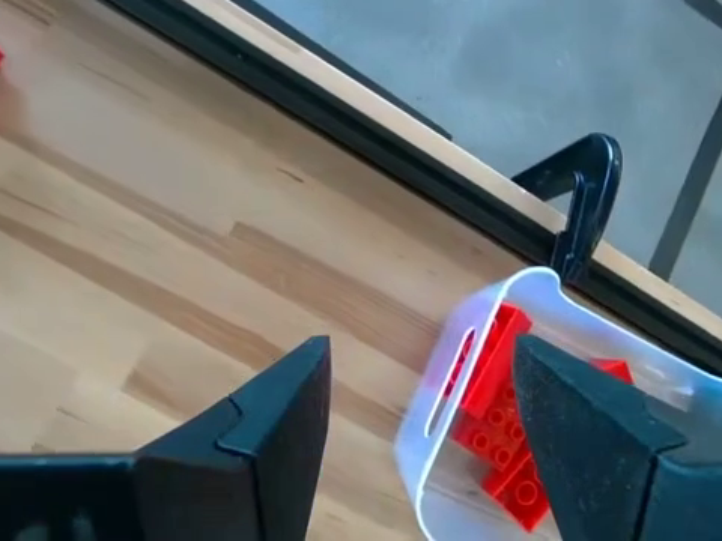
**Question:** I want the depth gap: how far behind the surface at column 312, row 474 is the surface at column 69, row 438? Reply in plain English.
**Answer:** The front-to-back separation from the surface at column 312, row 474 back to the surface at column 69, row 438 is 18 centimetres.

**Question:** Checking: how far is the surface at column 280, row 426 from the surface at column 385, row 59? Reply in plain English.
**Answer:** The actual distance between the surface at column 280, row 426 and the surface at column 385, row 59 is close to 124 centimetres.

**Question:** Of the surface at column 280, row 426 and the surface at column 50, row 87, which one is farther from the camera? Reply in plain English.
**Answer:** Of the surface at column 50, row 87 and the surface at column 280, row 426, the one farther from the camera is the surface at column 50, row 87.

